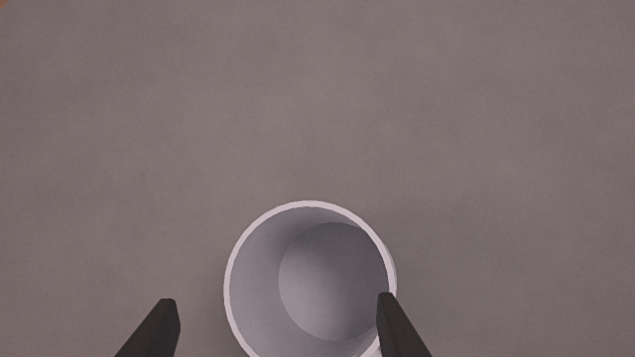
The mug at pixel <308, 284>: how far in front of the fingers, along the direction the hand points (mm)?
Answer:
123
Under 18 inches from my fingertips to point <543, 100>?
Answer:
Yes.
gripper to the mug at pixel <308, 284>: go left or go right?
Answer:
right
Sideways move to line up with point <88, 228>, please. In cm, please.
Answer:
16.8 to the left
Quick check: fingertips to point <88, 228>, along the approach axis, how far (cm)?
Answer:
18.6
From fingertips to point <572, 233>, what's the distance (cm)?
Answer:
22.4
